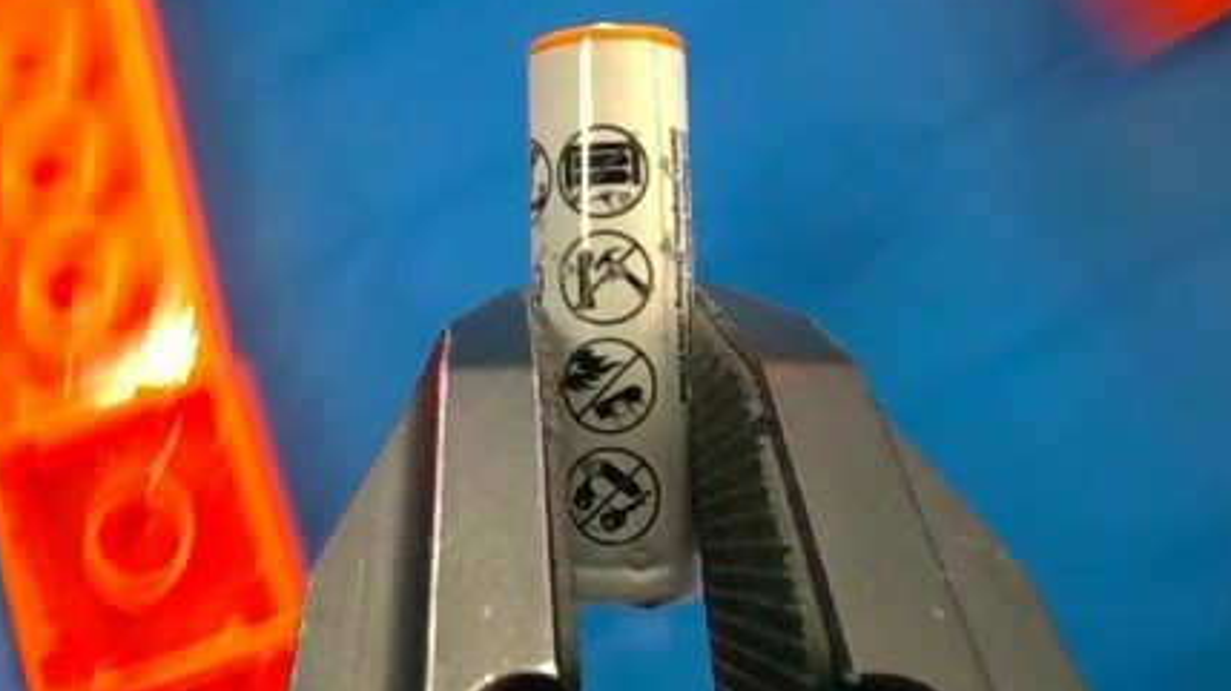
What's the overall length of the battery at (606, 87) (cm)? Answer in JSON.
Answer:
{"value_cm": 4.9}
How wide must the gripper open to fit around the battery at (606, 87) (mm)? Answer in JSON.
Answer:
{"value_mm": 12}
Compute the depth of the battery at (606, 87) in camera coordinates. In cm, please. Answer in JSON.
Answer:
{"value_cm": 9.7}
